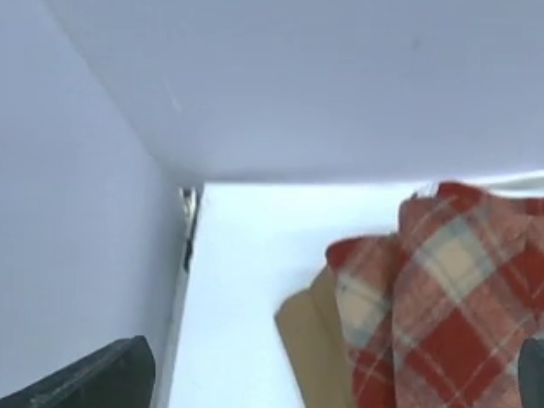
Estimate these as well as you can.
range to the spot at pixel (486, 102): 48.4 centimetres.
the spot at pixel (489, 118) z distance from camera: 50.0 centimetres.
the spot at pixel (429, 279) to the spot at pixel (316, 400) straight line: 11.7 centimetres.
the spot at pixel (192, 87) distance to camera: 49.0 centimetres.
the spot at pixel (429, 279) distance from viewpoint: 43.5 centimetres.
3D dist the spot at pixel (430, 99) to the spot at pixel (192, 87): 16.9 centimetres.
